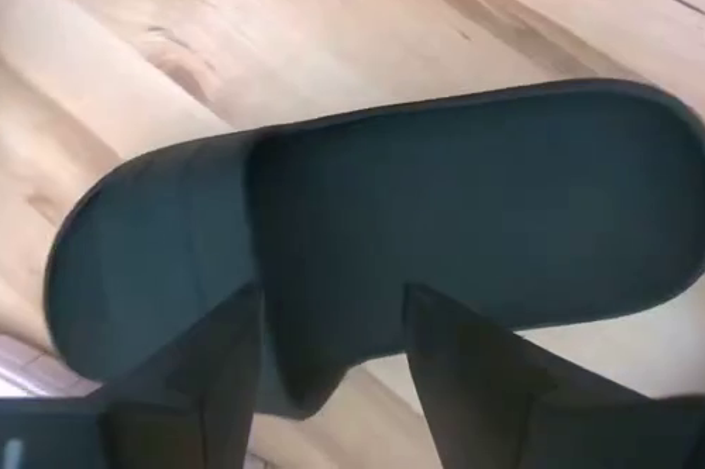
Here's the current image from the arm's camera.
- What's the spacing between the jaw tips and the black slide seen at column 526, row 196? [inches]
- 3.2 in.
